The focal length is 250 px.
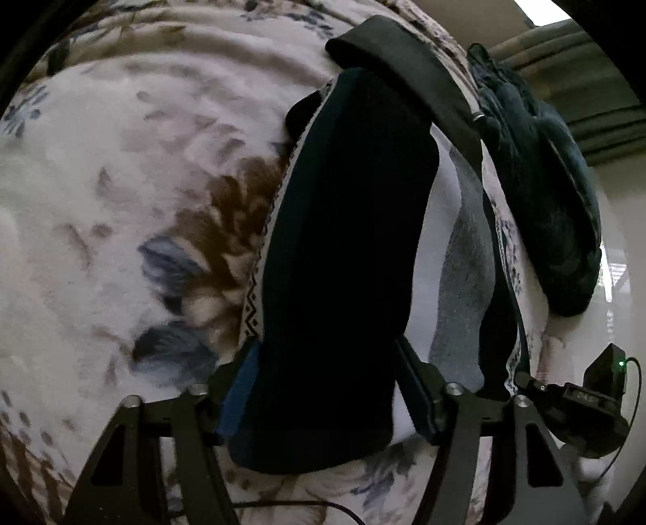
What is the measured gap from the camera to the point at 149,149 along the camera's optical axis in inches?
4.20

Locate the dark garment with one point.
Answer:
(339, 263)

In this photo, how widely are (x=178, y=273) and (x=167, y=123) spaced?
100mm

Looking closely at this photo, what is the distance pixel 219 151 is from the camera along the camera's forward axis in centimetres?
13.2

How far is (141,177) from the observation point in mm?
105

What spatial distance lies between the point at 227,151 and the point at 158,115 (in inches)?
2.36

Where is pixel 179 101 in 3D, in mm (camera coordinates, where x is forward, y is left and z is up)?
(115, 102, 121)

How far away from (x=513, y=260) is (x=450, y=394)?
477mm

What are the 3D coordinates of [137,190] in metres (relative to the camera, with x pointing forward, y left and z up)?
(0.104, 0.108, 0.049)

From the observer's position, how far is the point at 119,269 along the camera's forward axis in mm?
98

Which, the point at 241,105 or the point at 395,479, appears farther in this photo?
the point at 395,479

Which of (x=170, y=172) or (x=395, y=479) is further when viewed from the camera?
(x=395, y=479)

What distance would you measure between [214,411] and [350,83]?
0.182 meters

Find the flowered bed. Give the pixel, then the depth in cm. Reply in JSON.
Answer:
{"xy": [121, 202], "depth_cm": 9.8}

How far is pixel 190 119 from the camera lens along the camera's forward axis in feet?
0.396

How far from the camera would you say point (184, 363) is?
0.364ft

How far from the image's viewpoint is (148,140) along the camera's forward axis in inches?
4.16

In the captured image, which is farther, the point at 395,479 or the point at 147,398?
the point at 395,479

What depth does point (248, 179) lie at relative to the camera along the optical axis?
142 mm
